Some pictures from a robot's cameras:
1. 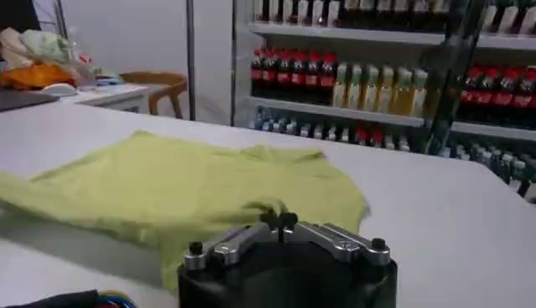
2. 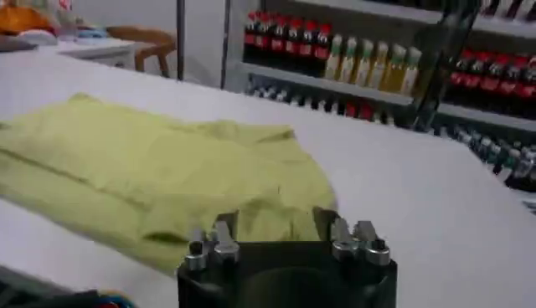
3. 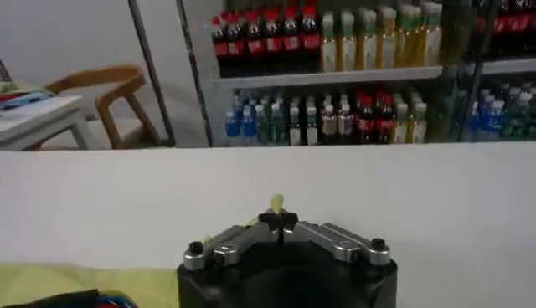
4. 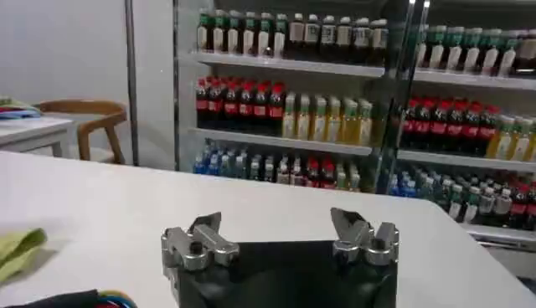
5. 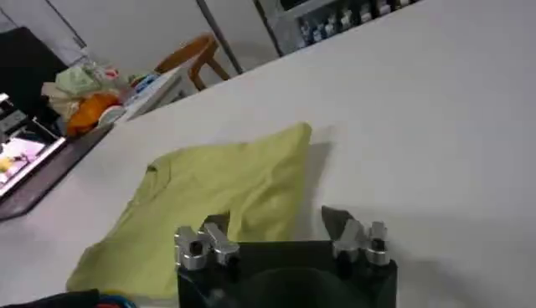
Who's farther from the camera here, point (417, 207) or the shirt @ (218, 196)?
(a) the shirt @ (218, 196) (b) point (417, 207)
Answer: a
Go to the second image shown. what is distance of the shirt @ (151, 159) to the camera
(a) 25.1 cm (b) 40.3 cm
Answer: b
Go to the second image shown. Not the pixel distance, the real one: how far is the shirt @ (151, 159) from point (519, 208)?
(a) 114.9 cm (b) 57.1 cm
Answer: b
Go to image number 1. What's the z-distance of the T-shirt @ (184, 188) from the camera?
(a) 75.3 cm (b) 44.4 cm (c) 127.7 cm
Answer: b
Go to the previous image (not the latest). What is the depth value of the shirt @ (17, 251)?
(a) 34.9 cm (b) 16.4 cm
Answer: a
